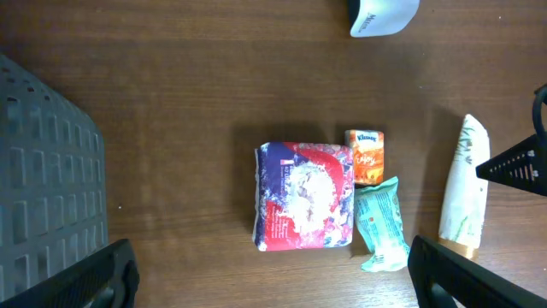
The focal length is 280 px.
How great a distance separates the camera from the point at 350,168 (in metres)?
0.360

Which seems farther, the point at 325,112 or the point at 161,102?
the point at 325,112

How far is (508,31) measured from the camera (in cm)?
47.2

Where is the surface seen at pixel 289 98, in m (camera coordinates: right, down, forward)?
(0.021, -0.082, 0.410)

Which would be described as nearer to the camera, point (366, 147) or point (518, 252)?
point (366, 147)

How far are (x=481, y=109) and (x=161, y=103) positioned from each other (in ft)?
1.651

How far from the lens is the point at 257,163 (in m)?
0.365

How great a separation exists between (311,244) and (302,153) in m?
0.113

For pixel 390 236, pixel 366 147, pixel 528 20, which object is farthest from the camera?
pixel 528 20

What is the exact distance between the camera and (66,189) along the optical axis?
0.863 feet

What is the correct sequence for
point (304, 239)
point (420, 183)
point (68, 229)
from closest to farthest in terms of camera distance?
1. point (68, 229)
2. point (304, 239)
3. point (420, 183)

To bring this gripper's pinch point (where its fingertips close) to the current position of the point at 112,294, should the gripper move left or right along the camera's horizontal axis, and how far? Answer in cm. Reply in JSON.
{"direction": "left", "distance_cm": 5.0}

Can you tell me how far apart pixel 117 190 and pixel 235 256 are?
0.596ft

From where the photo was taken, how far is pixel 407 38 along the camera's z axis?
44.5 cm

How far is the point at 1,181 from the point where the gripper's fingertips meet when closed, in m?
0.198

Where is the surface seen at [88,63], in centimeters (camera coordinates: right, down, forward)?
(-25.4, -12.4, 37.5)

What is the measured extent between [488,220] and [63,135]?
0.590 m

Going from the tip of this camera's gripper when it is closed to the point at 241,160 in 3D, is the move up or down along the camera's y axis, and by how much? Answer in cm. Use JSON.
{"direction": "up", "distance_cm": 2.5}

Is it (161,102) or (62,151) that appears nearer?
(62,151)

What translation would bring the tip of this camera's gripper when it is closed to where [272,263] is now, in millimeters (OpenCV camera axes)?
(-3, 119, 294)

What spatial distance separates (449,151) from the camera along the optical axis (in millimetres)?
440

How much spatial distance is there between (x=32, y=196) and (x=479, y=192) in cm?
52.1

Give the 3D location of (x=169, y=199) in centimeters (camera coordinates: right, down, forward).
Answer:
(-14.3, 6.1, 37.6)

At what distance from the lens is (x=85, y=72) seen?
374 mm

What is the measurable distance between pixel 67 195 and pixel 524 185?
0.468 m

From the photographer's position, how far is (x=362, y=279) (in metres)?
0.406

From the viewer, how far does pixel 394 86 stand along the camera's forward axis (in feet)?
1.427
